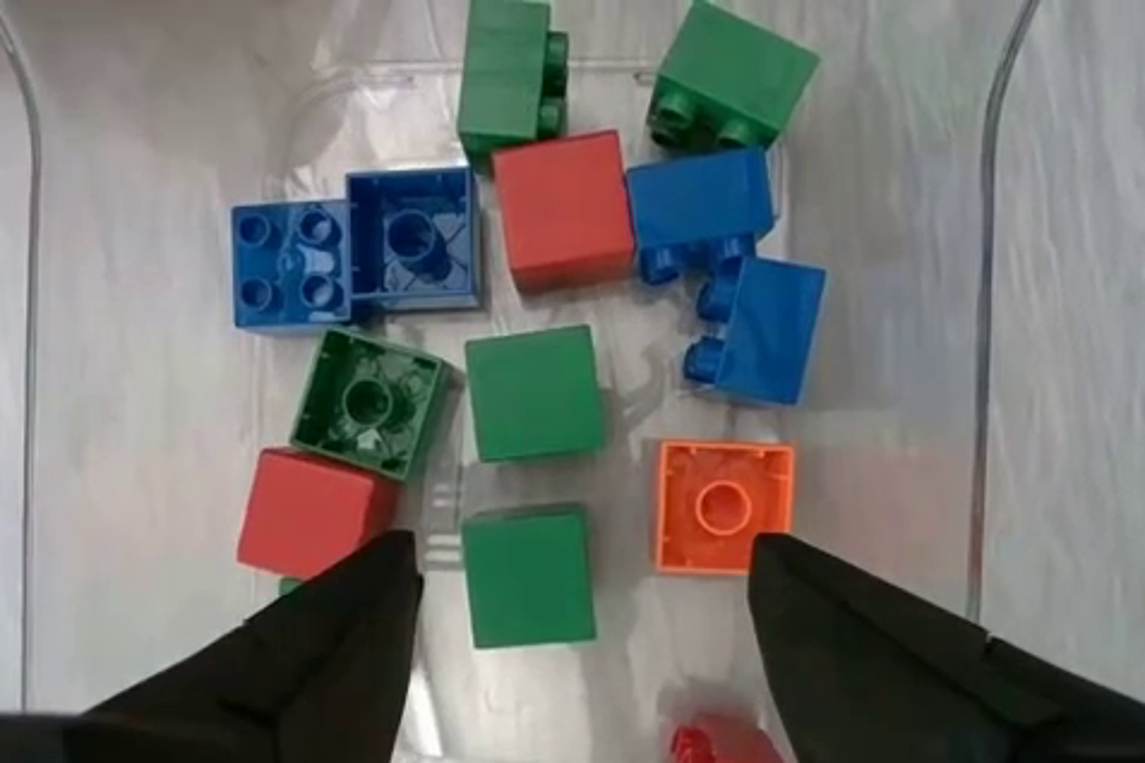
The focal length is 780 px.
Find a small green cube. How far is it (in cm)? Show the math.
Location: (524, 543)
Edge pixels: (523, 510), (533, 644)
Size in pixels = sqrt((533 - 523)^2 + (644 - 510)^2) = 134 px
Actual size ≈ 3.3 cm
Depth = focal length * actual size / size in pixels = 780 * 3.3 / 134 = 19.2 cm
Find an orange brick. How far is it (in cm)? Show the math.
Location: (721, 478)
Edge pixels: (659, 505), (791, 511)
Size in pixels = sqrt((791 - 659)^2 + (511 - 505)^2) = 132 px
Actual size ≈ 3.2 cm
Depth = focal length * actual size / size in pixels = 780 * 3.2 / 132 = 18.9 cm
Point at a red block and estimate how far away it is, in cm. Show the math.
Location: (562, 190)
Edge pixels: (553, 139), (577, 284)
Size in pixels = sqrt((577 - 553)^2 + (284 - 139)^2) = 147 px
Actual size ≈ 3.6 cm
Depth = focal length * actual size / size in pixels = 780 * 3.6 / 147 = 19.1 cm
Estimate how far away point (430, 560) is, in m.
0.22
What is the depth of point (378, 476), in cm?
20.3
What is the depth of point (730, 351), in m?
0.18
